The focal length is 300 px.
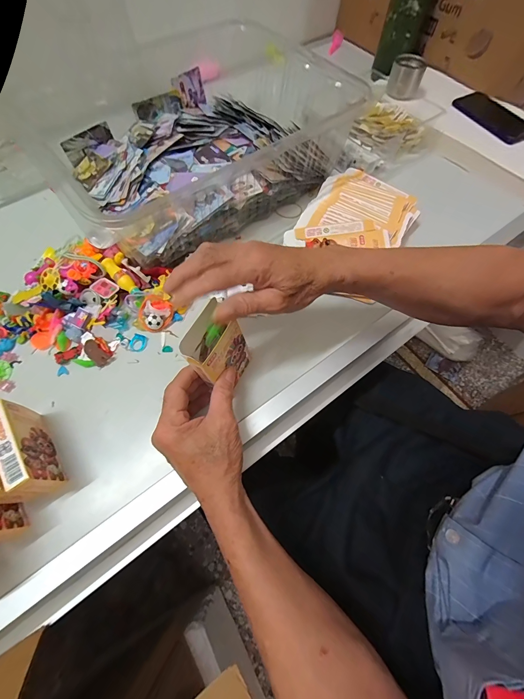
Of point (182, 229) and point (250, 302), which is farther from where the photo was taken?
point (182, 229)

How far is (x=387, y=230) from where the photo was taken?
43.8cm

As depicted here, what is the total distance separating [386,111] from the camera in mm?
609

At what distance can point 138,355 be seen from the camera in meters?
0.39

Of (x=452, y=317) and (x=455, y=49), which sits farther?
(x=455, y=49)

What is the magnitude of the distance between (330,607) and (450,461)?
246mm

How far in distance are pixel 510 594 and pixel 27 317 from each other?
584 mm

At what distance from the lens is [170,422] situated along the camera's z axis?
0.28 metres

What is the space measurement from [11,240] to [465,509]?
2.366 ft

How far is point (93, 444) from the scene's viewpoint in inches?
13.64

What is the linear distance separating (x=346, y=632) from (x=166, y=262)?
452 mm

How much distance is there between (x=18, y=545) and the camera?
0.30 m

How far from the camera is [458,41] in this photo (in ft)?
2.24

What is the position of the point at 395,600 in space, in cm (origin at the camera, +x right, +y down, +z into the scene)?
(15.0, 28.1, 33.3)

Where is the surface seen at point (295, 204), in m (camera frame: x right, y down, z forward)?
(0.058, -0.252, 0.519)

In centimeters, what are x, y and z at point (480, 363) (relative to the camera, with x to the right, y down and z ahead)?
(85.1, 5.4, 116.1)

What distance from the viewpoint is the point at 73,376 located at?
14.87 inches

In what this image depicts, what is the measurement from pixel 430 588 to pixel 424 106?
84.2 centimetres

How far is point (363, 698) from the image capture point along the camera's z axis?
216 mm

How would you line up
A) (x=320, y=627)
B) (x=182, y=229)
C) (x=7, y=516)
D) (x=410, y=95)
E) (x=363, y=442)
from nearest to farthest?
1. (x=320, y=627)
2. (x=7, y=516)
3. (x=182, y=229)
4. (x=363, y=442)
5. (x=410, y=95)

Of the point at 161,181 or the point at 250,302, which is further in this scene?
the point at 161,181

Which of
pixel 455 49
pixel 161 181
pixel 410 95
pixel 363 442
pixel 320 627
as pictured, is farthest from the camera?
pixel 455 49

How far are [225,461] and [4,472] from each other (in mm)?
199
